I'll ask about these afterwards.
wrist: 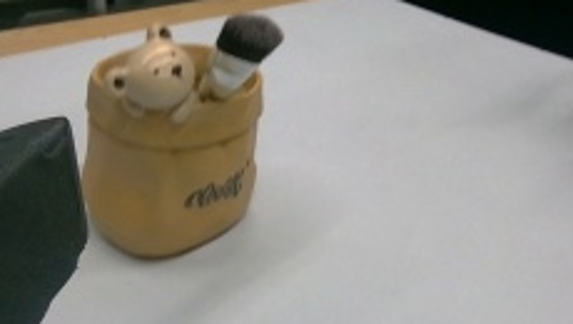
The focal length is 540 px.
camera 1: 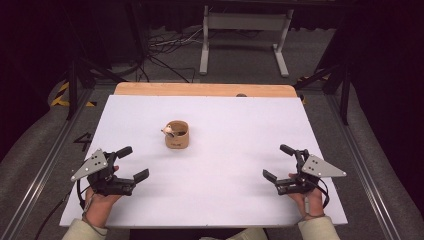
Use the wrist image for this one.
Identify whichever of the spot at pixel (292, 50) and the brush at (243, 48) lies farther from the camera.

the spot at pixel (292, 50)

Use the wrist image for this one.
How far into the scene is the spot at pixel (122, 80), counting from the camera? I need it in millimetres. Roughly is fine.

about 206 mm

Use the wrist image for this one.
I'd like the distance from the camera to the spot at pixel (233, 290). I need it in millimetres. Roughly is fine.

about 247 mm

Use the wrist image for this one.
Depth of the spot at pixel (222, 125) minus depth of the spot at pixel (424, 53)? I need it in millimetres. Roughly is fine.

about -321 mm

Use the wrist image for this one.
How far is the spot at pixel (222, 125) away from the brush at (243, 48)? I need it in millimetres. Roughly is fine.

about 50 mm

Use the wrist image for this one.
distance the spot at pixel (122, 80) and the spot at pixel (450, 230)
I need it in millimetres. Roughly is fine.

about 195 mm

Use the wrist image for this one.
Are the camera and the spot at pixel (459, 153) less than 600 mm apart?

yep

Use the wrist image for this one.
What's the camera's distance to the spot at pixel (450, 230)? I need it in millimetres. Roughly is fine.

about 303 mm

